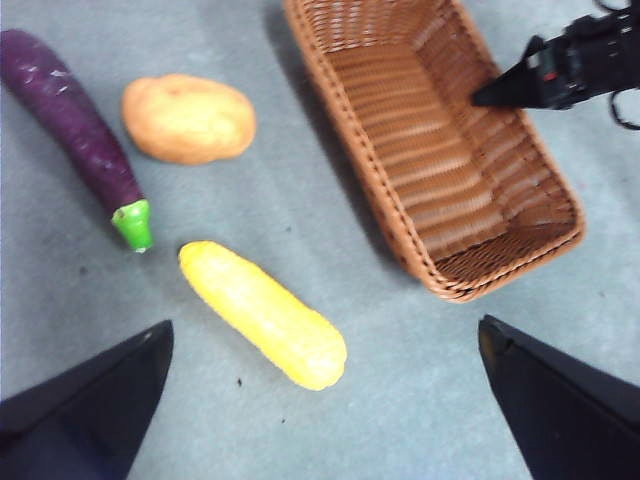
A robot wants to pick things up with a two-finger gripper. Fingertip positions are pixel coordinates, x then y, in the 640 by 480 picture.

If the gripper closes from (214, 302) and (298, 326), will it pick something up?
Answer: No

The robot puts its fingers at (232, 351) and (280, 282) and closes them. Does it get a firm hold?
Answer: Yes

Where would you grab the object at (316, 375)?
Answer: [[226, 348], [285, 284]]

